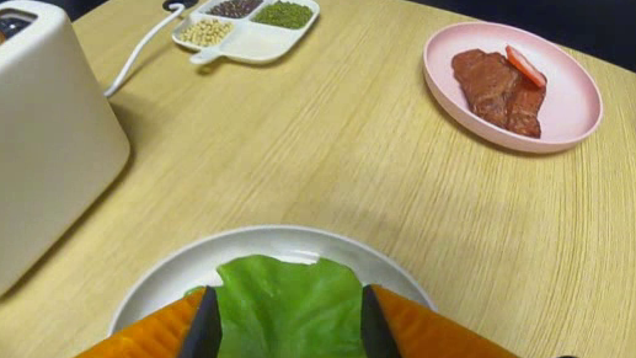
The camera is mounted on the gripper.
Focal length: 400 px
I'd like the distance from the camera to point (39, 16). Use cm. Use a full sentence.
The z-distance from the camera to point (39, 16) is 18.8 cm.
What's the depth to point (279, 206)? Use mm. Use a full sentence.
The camera is separated from point (279, 206) by 295 mm.
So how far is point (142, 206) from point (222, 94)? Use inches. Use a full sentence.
From point (142, 206) to point (222, 94) it is 6.0 in.
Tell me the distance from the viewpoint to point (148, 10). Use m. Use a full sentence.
Point (148, 10) has a depth from the camera of 0.495 m.
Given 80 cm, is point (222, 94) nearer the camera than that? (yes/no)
Yes.
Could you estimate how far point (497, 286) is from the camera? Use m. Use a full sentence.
Point (497, 286) is at a depth of 0.249 m.
